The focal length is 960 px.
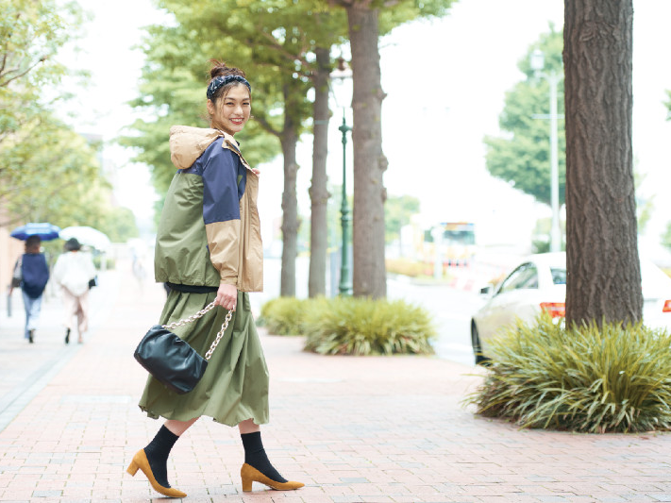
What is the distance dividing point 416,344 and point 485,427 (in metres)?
7.02

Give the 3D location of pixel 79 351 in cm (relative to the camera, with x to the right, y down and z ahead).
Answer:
(-374, 146, 1413)

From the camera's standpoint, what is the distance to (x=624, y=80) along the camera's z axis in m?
7.54

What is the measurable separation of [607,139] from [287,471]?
382 centimetres

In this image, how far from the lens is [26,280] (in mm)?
15368

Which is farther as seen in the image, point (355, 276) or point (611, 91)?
point (355, 276)

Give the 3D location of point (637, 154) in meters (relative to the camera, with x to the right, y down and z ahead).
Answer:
(18.76, -6.04, 59.58)

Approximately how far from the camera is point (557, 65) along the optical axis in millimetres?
58844

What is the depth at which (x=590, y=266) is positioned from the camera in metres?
7.41

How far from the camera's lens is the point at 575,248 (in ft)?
24.6

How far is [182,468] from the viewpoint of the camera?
5462 mm

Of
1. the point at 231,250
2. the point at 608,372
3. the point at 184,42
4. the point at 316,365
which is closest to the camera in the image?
the point at 231,250

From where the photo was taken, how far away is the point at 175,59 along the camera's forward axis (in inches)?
876

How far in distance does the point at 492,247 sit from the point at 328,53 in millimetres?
35865

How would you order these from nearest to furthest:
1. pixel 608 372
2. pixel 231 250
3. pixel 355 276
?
pixel 231 250 → pixel 608 372 → pixel 355 276

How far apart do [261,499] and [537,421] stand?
2.80 metres

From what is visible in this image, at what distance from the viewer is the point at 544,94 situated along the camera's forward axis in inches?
2347

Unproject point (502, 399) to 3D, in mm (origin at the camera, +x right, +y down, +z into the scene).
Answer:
(1261, 1119, 7256)

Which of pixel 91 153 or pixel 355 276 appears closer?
pixel 355 276

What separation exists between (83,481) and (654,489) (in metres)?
2.92

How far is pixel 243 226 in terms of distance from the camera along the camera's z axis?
453cm

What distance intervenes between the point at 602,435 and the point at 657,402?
1.73 feet
